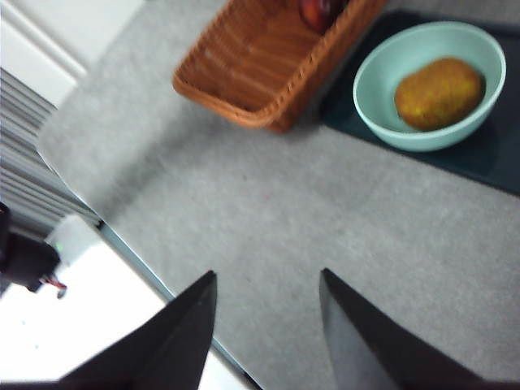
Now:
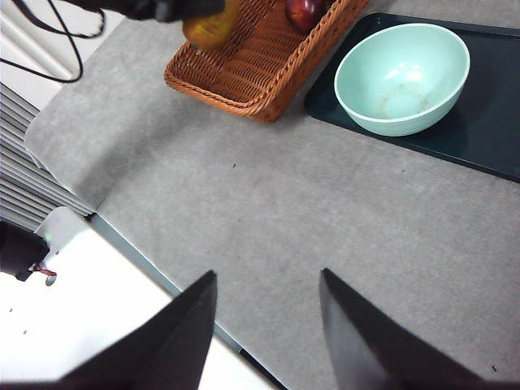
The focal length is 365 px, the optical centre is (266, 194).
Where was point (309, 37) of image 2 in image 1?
[324, 41]
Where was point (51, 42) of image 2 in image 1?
[65, 37]
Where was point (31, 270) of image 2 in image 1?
[42, 282]
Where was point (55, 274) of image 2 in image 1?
[66, 287]
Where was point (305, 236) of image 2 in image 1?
[318, 260]
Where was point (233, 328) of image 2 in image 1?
[242, 356]
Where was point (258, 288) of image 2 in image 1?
[269, 314]
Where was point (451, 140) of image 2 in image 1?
[480, 158]
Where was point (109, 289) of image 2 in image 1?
[118, 306]
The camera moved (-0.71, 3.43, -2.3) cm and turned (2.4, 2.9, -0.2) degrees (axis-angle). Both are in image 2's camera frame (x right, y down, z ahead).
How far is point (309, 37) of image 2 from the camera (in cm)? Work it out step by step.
In image 1: (324, 41)
Lens distortion: small
Corrected for the turn = (324, 41) rotated by (-2.4, -2.9, 0.2) degrees = (305, 60)
Disparity in y = 60 − 37 = 23 px
Pixels from centre = 60 − 194 = -134 px
Depth = (focal length × move down − pixels from centre × move ahead) / disparity = (365 × 3.43 − (-134) × (-2.3)) / 23 = (1251.95 − 308.2) / 23 = 943.75 / 23 = 41.0 cm
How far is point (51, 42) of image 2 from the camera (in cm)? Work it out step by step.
In image 1: (65, 37)
Lens distortion: small
Corrected for the turn = (65, 37) rotated by (-2.4, -2.9, 0.2) degrees = (45, 50)
Disparity in y = 50 − 42 = 8 px, too small to triangulate
Estimated depth ≈ 119.6 cm
